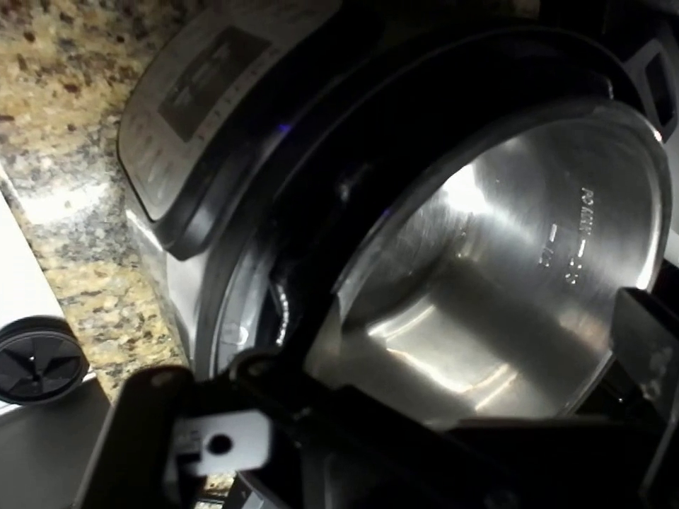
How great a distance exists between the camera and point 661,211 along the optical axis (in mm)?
227

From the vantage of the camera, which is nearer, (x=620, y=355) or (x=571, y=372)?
(x=620, y=355)

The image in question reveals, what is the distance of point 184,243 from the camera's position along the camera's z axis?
0.585 ft

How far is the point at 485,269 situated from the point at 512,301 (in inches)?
1.07

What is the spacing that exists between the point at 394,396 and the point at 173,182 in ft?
0.602

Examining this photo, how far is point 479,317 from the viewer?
31.9cm

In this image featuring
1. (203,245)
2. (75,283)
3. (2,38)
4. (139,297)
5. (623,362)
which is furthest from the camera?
(139,297)

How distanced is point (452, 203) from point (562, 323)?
0.097 meters

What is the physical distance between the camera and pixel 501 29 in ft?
0.543

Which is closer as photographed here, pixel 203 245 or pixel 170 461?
pixel 170 461

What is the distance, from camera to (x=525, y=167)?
28.0 cm

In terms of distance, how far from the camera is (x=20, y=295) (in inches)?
18.70

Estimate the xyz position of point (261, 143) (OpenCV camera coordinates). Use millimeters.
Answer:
(-24, -34, 162)

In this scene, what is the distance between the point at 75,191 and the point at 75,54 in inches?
2.98

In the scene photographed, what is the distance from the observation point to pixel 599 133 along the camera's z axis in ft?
0.659

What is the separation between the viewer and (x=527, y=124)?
15.8cm

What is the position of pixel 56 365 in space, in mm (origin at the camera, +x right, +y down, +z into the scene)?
(-261, 104, 503)

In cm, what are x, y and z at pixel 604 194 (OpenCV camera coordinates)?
(13.0, -3.0, 24.6)

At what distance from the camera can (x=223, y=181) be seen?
0.548ft

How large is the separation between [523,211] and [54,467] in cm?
43.9

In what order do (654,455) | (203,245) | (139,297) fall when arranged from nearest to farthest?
(654,455) → (203,245) → (139,297)

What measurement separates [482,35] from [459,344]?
203 millimetres

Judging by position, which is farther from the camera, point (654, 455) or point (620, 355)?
point (620, 355)
